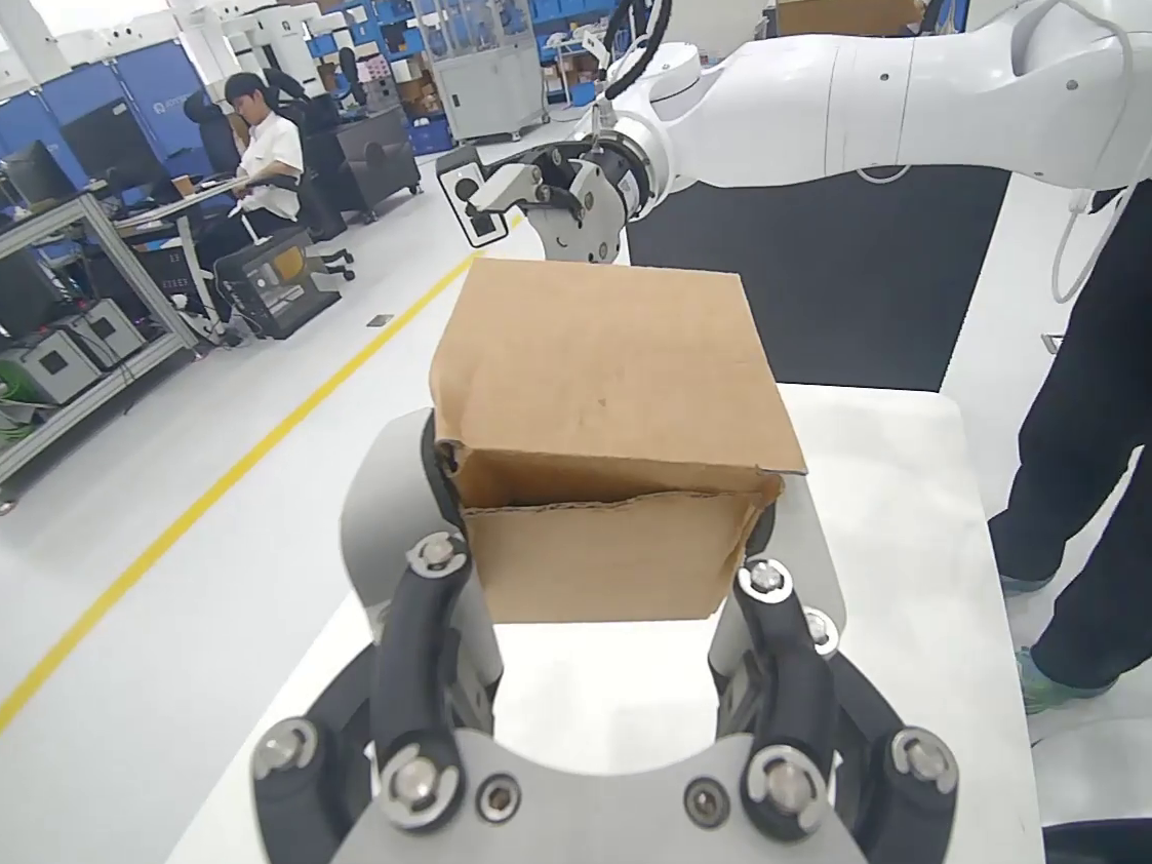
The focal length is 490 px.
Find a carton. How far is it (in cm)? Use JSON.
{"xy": [610, 384], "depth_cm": 11.2}
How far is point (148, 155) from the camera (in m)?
2.11
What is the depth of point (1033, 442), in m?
0.78
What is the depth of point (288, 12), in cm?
331.1
